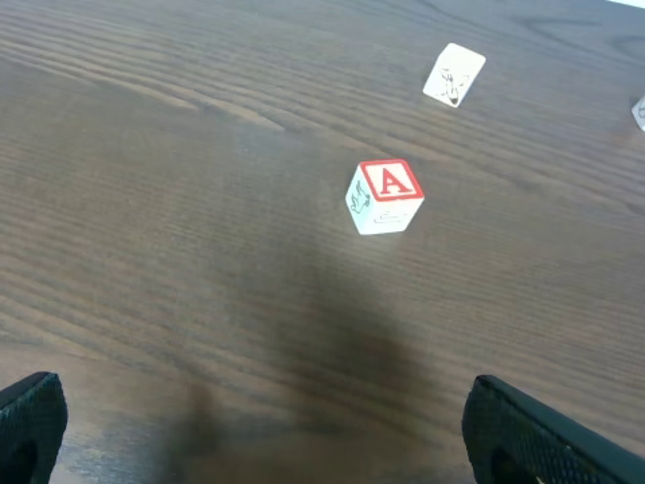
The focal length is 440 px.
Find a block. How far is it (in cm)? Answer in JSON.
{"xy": [384, 199], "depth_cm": 23.0}
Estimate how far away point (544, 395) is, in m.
0.211
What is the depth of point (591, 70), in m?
0.392
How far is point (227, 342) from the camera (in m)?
0.208
